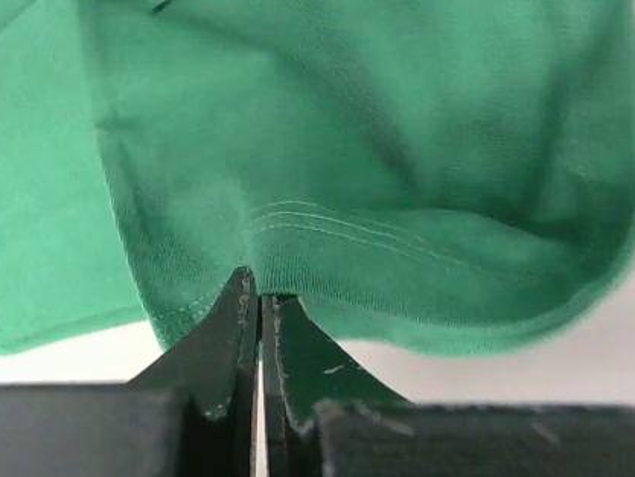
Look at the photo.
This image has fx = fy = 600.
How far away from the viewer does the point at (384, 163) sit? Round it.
0.21 m from the camera.
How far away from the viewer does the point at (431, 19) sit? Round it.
0.19 m from the camera.
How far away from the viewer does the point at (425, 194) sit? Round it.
0.22 m from the camera.
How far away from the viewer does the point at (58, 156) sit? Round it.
0.26 m from the camera.
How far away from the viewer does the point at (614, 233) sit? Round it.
0.21 m from the camera.
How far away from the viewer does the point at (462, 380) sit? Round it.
0.27 m from the camera.
